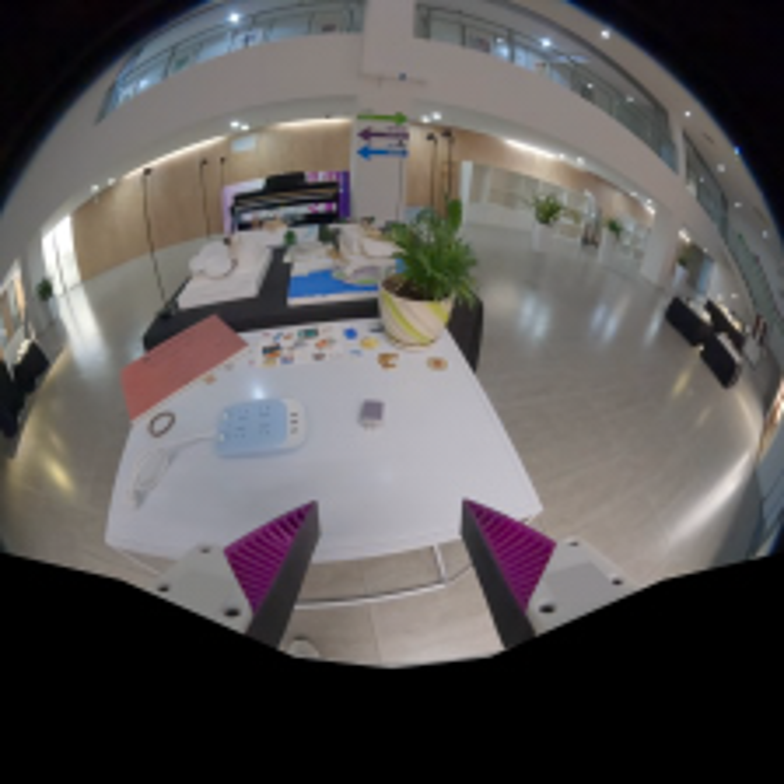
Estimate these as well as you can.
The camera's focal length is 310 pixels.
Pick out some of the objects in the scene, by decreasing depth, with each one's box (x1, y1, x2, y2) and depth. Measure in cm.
1. green potted plant: [598, 217, 623, 262], 447.3 cm
2. green potted plant: [532, 192, 567, 252], 392.2 cm
3. directional sign: [357, 126, 410, 144], 249.1 cm
4. black bench: [144, 248, 483, 371], 92.9 cm
5. yellow white plant pot: [378, 276, 455, 350], 67.3 cm
6. red folder: [122, 315, 248, 420], 67.2 cm
7. green potted plant: [378, 200, 476, 350], 62.8 cm
8. small grey square box: [360, 399, 385, 427], 57.6 cm
9. light blue power strip: [217, 399, 304, 458], 51.2 cm

